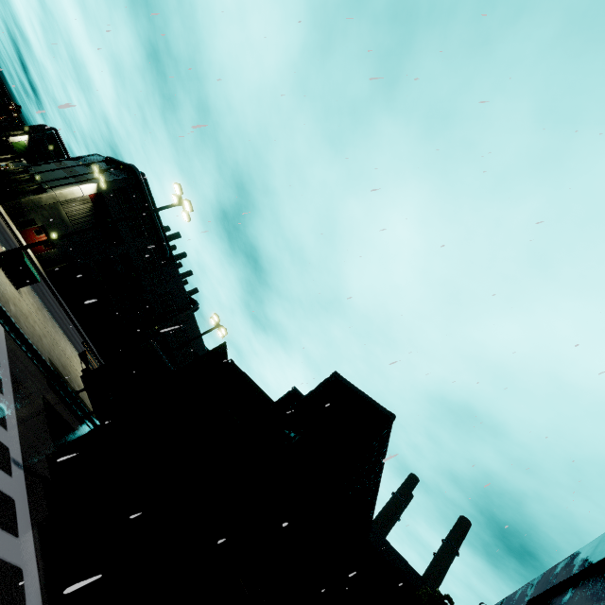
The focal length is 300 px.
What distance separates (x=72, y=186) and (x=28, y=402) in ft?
123

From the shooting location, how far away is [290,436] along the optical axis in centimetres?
825

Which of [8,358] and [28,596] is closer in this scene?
[28,596]

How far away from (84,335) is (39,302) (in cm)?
2366

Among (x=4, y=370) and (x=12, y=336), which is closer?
(x=4, y=370)

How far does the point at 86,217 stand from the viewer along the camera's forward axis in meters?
37.1

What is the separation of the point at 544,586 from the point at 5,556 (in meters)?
16.2

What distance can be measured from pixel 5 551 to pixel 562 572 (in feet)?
51.0

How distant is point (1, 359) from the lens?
9188 mm

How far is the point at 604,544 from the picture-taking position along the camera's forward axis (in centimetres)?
881

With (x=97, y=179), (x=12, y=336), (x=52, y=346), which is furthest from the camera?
(x=97, y=179)

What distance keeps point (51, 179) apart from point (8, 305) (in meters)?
38.3

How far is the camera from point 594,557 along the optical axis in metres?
8.94

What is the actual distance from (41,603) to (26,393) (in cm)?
682

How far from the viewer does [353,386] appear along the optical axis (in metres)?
10.3

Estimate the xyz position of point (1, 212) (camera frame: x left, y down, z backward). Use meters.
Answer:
(28.41, -8.52, -28.55)

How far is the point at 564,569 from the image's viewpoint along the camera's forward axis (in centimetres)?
1027

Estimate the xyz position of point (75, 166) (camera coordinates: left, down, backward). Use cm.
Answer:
(3492, -2084, -4647)

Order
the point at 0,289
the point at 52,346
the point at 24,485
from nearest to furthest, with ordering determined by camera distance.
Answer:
the point at 24,485 → the point at 0,289 → the point at 52,346

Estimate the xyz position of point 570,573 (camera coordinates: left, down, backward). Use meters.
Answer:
(-8.63, 8.72, -9.74)

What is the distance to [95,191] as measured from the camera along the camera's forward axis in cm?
3644

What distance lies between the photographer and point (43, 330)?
1625 cm
